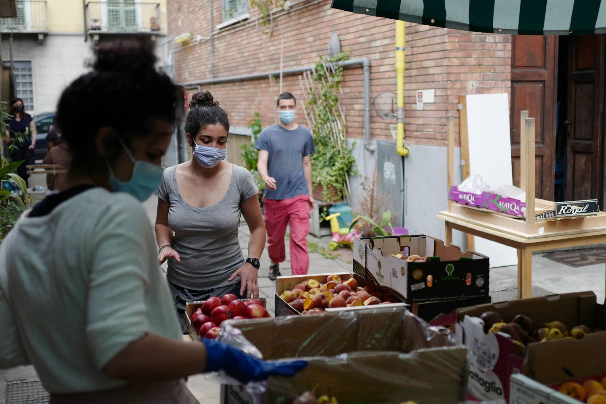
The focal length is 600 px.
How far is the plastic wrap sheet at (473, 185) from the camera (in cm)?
509.8
